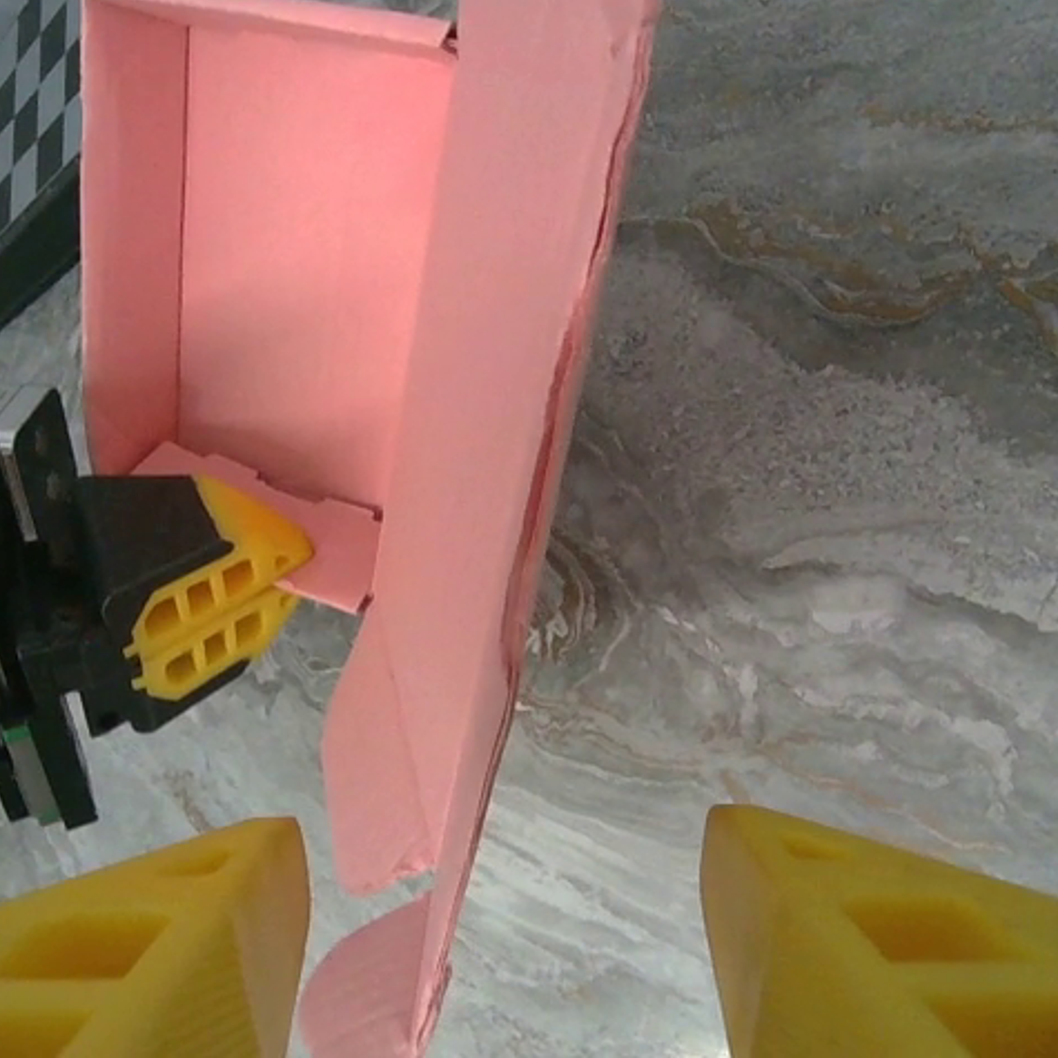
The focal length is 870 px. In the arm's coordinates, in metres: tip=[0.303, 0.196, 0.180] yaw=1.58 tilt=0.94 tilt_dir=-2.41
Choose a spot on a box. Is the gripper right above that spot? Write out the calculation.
Box: pixel (350, 210)
Going straight down, the gripper lands at: (950, 763)
Offset right in the picture ≈ -0.113 m
Offset up in the picture ≈ 0.153 m
Picture right, in the arm's axes = (cos(yaw), sin(yaw)) = (cos(1.58), sin(1.58)) = (-0.009, 1.000)
Picture up, in the arm's axes = (-sin(yaw), cos(yaw)) = (-1.000, -0.009)
Move = offset right × picture right + offset up × picture up = -0.113 × (-0.009, 1.000) + 0.153 × (-1.000, -0.009) = (-0.152, -0.114) m
New position = tip + move = (0.303, 0.196) + (-0.152, -0.114) = (0.151, 0.082) m
Distance to move = √((-0.152)² + (-0.114)²) = 0.190 m
Lined up (within 0.02 m)? 0.190 ≥ 0.02, so no
